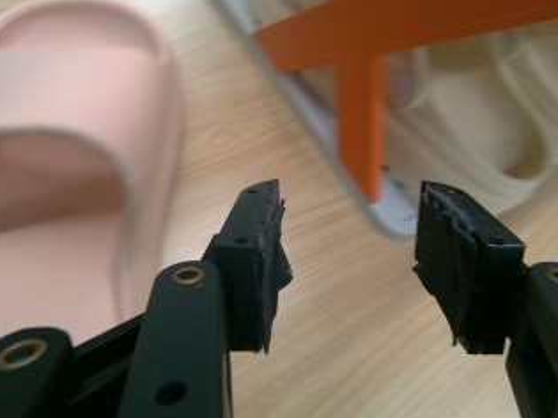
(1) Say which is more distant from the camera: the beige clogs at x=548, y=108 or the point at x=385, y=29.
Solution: The beige clogs at x=548, y=108.
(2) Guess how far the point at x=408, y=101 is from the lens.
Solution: About 21.0 centimetres.
